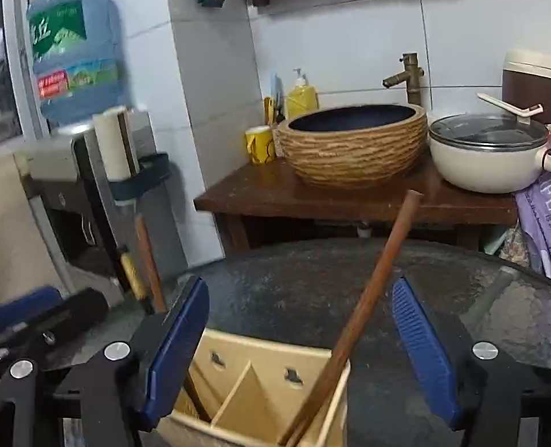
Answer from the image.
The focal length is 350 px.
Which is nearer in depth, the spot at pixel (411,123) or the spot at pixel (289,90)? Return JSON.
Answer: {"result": "spot at pixel (411,123)"}
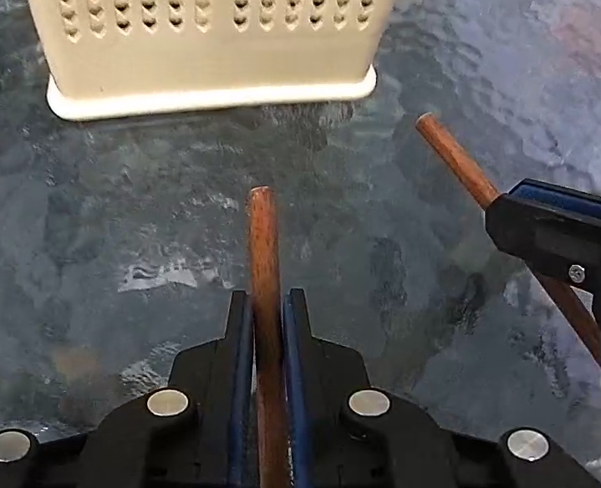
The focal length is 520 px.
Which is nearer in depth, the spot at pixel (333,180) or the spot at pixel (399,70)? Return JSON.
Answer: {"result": "spot at pixel (333,180)"}
